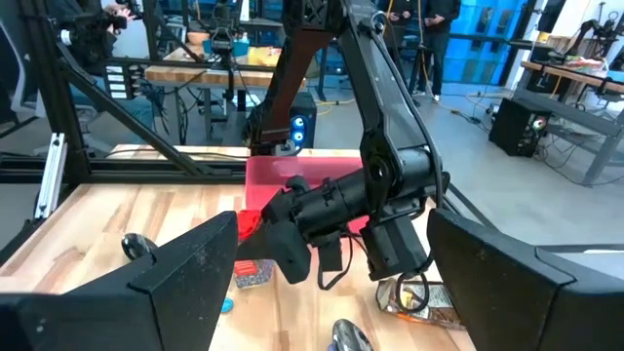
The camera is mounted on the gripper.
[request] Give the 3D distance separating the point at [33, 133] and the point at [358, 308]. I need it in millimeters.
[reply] 3267 mm.
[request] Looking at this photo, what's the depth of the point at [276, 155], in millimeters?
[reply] 669 mm.
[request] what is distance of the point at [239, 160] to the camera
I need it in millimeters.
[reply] 721 mm.
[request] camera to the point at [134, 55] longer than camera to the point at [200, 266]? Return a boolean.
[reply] True
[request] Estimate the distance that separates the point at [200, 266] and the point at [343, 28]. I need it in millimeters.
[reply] 341 mm.
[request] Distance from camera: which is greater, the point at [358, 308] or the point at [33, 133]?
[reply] The point at [33, 133].
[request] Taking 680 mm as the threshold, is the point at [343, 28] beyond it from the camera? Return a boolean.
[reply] False
